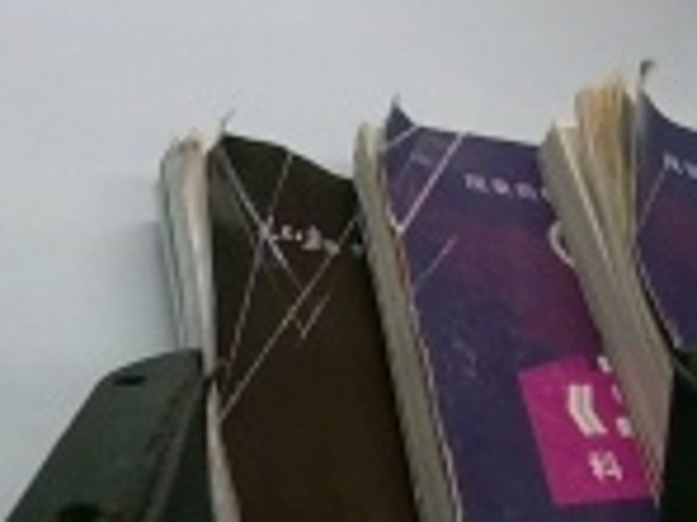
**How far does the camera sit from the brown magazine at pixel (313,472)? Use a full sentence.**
From the lens, the brown magazine at pixel (313,472) is about 14.8 cm away.

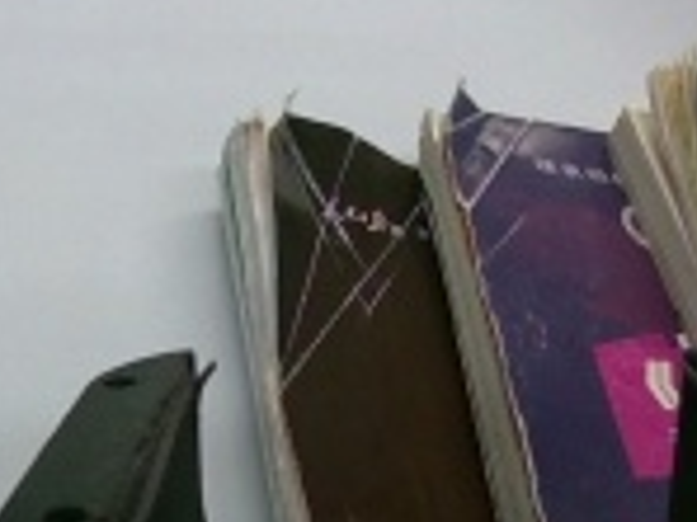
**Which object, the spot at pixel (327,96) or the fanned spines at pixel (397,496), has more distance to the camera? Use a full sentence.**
Between the spot at pixel (327,96) and the fanned spines at pixel (397,496), the object deeper in the scene is the spot at pixel (327,96).

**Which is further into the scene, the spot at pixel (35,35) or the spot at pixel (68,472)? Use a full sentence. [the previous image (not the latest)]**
Of the spot at pixel (35,35) and the spot at pixel (68,472), the one with the larger depth is the spot at pixel (35,35).

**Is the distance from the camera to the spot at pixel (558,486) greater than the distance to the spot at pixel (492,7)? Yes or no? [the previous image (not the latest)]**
No.

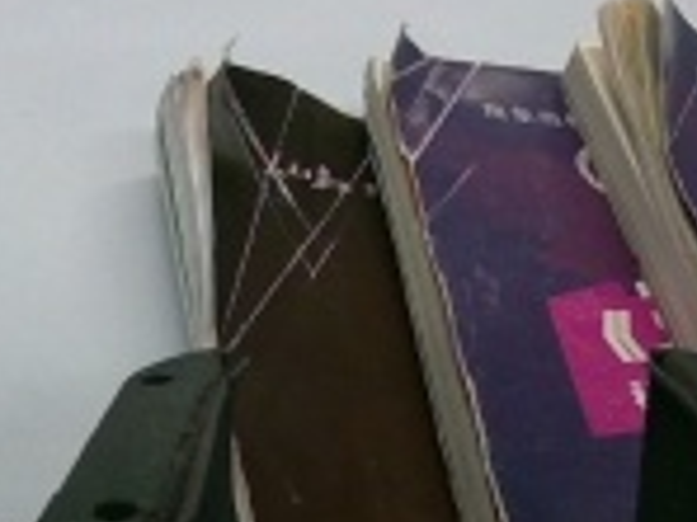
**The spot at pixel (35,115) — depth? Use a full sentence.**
The spot at pixel (35,115) sits 20.0 cm from the camera.

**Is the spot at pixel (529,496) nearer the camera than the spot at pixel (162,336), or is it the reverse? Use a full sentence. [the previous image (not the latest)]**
In the comparison between the spot at pixel (529,496) and the spot at pixel (162,336), the closer to the camera is the spot at pixel (529,496).

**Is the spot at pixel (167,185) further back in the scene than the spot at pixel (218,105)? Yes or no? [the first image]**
No.

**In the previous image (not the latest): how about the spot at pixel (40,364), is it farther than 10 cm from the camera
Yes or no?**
Yes.

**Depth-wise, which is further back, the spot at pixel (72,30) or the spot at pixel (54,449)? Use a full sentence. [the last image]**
Checking the spot at pixel (72,30) against the spot at pixel (54,449), the farther from the camera turns out to be the spot at pixel (72,30).

